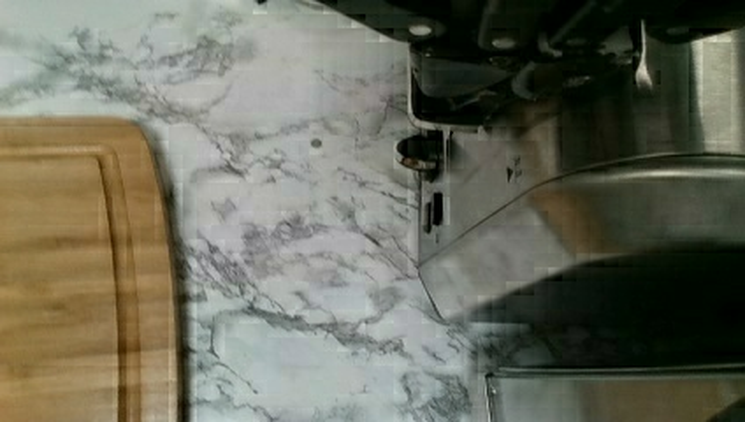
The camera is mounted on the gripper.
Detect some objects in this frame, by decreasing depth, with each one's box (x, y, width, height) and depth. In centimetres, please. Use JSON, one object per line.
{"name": "wooden cutting board", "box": [0, 118, 179, 304], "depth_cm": 25.4}
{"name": "stainless steel toaster", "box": [418, 32, 327, 293], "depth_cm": 14.7}

